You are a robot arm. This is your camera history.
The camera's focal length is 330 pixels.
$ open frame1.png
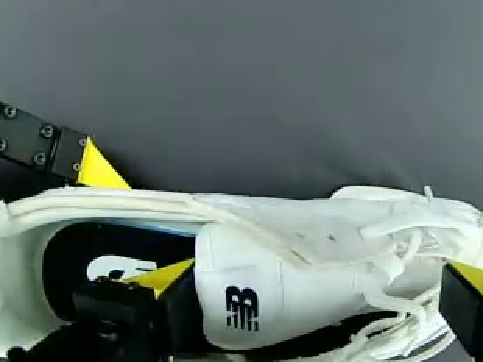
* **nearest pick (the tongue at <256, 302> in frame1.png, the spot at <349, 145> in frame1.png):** tongue at <256, 302> in frame1.png
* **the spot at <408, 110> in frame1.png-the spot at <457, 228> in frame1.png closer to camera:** spot at <457, 228> in frame1.png
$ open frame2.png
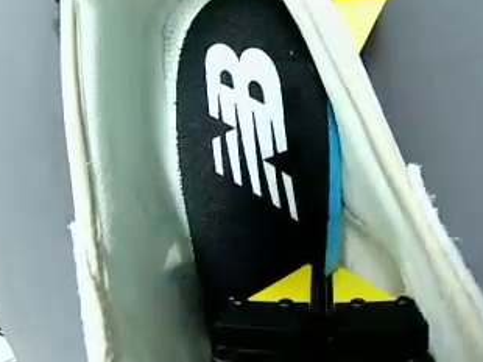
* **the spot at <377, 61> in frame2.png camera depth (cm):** 12.5
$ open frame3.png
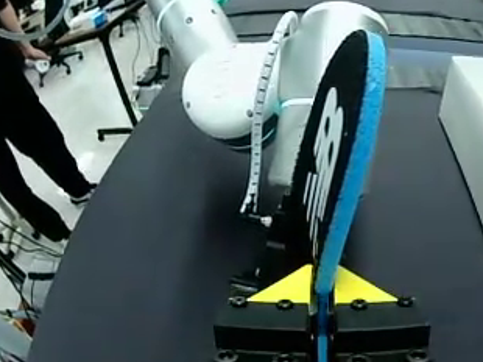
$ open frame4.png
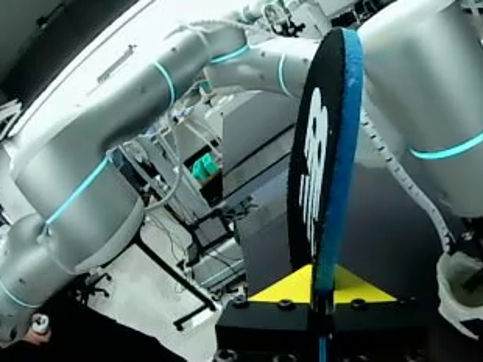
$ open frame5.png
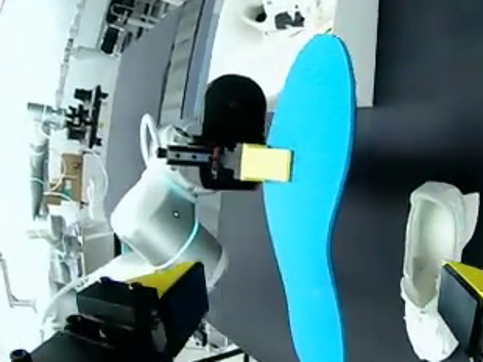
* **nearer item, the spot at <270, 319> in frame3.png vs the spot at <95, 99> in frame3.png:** spot at <270, 319> in frame3.png
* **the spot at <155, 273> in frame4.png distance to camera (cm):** 323.8
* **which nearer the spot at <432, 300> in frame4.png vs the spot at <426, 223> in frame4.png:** spot at <432, 300> in frame4.png
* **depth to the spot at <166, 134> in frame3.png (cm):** 69.7
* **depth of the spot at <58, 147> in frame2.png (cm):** 19.8
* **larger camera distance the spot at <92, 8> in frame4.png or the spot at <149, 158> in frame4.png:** spot at <92, 8> in frame4.png
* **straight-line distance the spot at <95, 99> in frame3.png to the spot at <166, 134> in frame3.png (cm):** 241.3
